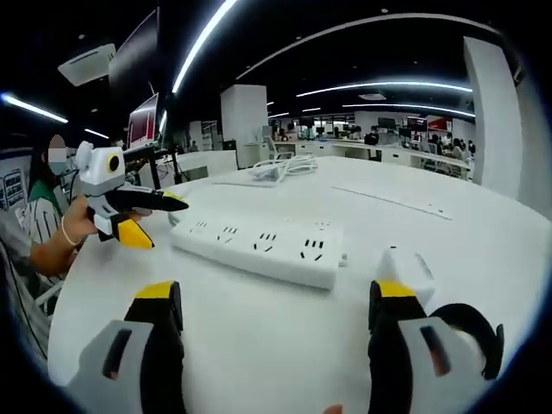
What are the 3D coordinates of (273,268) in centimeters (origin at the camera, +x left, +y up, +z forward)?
(0.1, -5.5, 15.3)

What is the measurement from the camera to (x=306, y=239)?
0.537 feet

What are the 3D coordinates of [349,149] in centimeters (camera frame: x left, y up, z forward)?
(-120.8, 90.8, 267.2)

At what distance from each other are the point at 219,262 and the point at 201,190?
1.181 ft

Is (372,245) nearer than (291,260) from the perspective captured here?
No

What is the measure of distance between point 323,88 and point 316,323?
5505 millimetres

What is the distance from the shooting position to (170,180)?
1.750 m

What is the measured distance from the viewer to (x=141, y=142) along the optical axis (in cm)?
68.5

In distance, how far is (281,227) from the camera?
0.609 feet

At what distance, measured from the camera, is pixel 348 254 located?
7.21 inches

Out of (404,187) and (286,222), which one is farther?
(404,187)

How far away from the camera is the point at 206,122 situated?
16.337 feet

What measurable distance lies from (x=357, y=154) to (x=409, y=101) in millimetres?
3268

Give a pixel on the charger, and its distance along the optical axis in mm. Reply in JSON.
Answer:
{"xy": [405, 266], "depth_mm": 103}

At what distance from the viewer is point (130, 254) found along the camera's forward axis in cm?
19.3

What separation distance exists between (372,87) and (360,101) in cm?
75.3

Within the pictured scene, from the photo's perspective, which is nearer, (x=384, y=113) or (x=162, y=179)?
(x=162, y=179)

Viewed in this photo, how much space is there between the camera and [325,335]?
9.9cm
